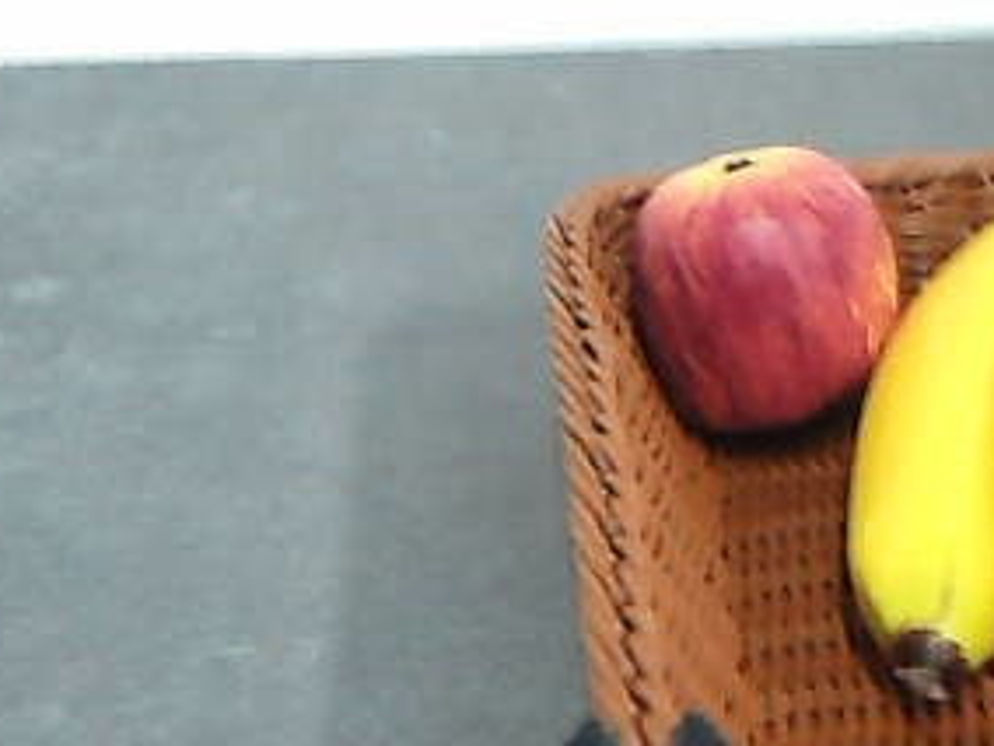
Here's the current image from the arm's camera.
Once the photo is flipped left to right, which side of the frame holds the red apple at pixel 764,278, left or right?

Left.

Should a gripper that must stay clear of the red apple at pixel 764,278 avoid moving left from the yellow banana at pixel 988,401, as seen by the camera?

Yes.

